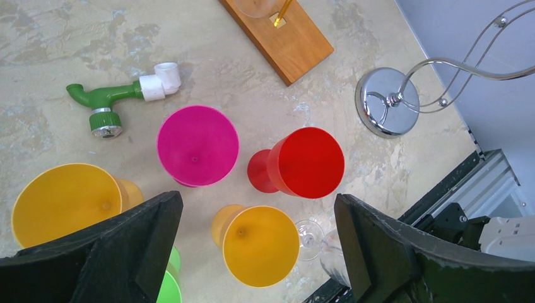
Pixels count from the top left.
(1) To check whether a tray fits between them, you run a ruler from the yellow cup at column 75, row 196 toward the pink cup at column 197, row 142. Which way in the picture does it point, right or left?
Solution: Right.
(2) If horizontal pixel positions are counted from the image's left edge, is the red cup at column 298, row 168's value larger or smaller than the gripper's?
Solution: Larger.
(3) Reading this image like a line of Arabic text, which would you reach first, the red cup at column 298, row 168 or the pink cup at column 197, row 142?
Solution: The red cup.
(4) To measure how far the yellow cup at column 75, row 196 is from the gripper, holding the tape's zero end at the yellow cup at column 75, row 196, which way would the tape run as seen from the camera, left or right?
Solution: Right.
